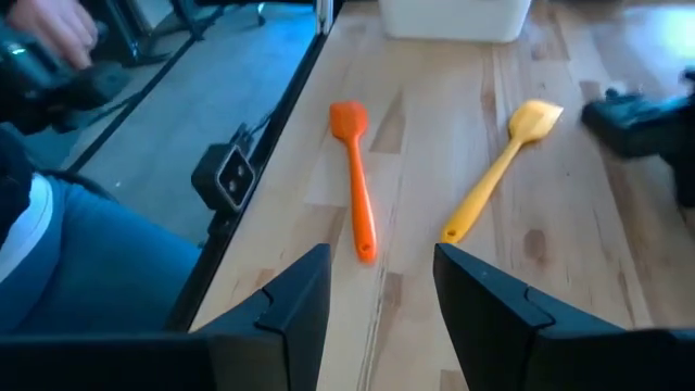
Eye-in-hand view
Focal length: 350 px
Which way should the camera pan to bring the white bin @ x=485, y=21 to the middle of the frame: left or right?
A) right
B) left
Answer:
A) right
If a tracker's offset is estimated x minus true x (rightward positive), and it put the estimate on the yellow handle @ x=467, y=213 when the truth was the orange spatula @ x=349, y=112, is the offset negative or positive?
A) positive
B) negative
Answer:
A) positive
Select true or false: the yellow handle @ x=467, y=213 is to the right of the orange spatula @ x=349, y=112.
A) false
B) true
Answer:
B) true
